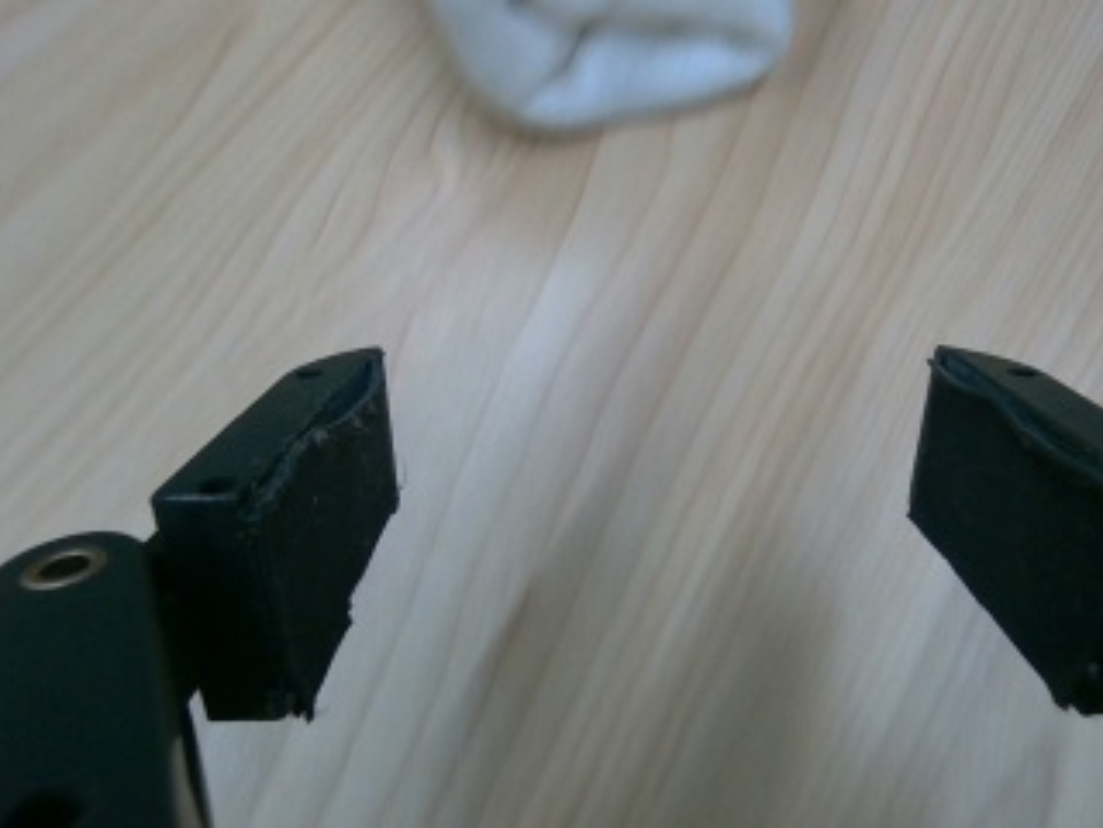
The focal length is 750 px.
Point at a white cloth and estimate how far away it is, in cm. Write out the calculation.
Location: (573, 63)
Endpoints: (460, 65), (773, 65)
Span in pixels = 773 - 460 = 313 px
Physical span ~ 7.6 cm
Depth = focal length * physical span / span in pixels = 750 * 7.6 / 313 = 18.2 cm
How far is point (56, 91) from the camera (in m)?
0.186
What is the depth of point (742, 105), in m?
0.176
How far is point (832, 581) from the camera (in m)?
0.129
